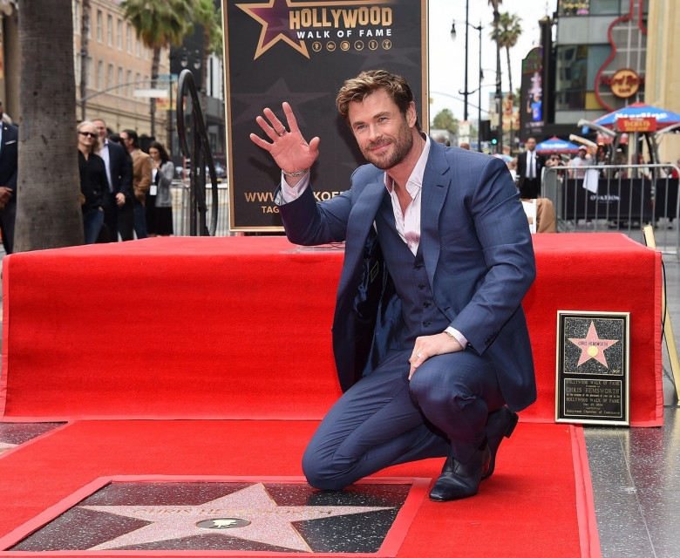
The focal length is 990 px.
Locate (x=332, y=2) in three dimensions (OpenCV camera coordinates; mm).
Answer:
(-47, -1765, 6324)

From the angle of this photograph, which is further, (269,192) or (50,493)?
(269,192)

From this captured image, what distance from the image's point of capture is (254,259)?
548cm

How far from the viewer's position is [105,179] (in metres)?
11.3

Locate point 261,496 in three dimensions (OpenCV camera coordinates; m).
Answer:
(-0.33, 0.90, 4.10)

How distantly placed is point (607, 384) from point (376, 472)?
1.64m

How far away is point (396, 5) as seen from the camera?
624cm

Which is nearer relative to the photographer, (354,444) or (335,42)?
(354,444)

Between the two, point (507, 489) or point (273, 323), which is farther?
point (273, 323)

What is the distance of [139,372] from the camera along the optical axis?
568 centimetres

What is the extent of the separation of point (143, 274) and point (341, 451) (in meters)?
2.05

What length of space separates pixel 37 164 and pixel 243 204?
3.44m

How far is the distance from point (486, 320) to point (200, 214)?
526 cm

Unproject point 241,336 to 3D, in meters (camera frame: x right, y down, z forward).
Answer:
(-0.55, 0.32, 5.59)

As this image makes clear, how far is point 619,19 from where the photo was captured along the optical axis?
181ft

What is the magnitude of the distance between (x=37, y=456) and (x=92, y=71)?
219ft

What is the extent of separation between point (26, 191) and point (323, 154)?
4.13 metres

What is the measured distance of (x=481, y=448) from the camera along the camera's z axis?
3.98 m

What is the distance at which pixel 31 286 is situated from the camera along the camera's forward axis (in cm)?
562

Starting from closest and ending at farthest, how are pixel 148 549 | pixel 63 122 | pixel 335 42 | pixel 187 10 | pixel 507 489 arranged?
pixel 148 549 → pixel 507 489 → pixel 335 42 → pixel 63 122 → pixel 187 10

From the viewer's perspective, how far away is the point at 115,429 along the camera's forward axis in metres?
5.43

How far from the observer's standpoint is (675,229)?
21422 mm

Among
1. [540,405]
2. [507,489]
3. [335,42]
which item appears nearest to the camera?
[507,489]
